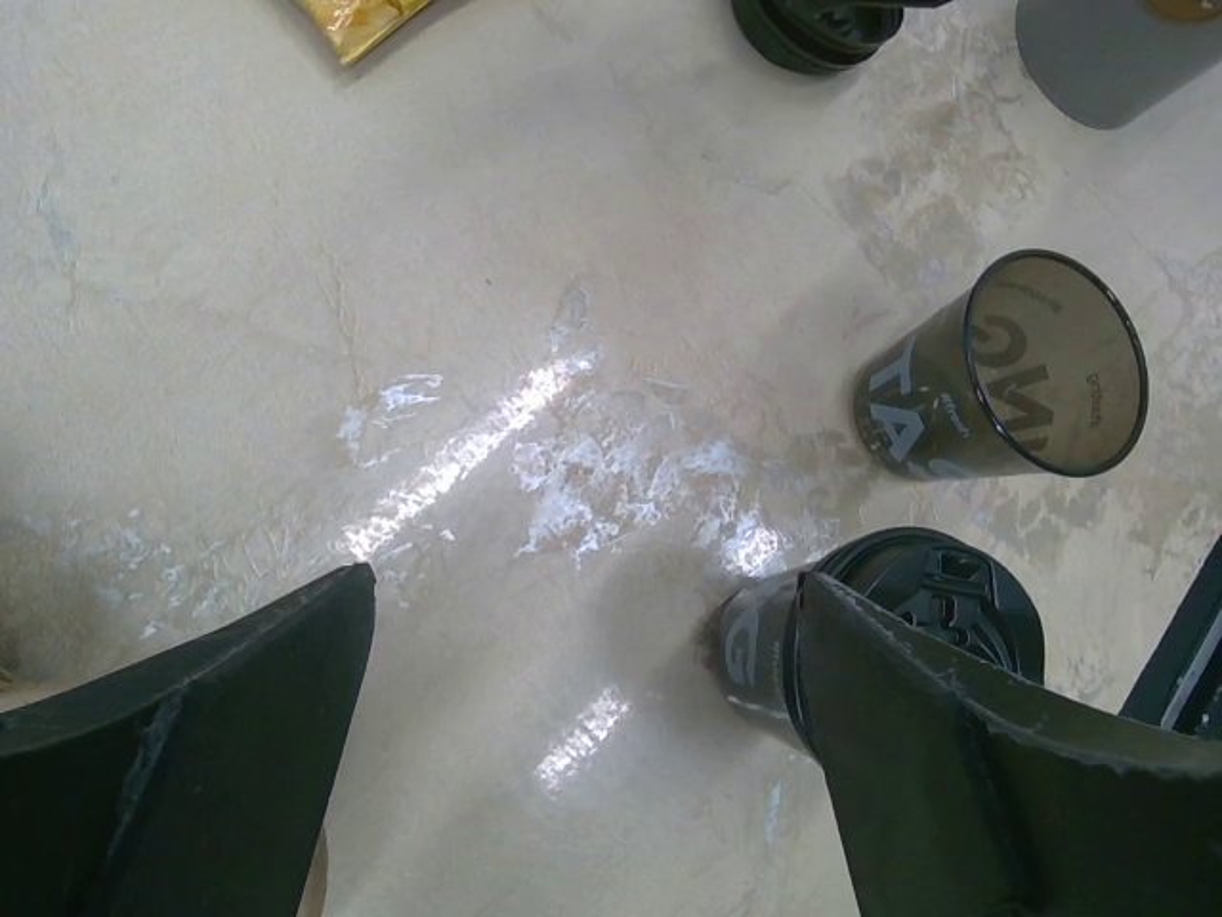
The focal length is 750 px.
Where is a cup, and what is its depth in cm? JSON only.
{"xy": [1024, 381], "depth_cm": 33.3}
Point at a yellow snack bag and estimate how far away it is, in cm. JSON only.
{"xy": [354, 33], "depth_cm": 29.6}
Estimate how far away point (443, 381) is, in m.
0.298
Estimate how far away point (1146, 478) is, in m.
0.410
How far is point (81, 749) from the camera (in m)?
0.067
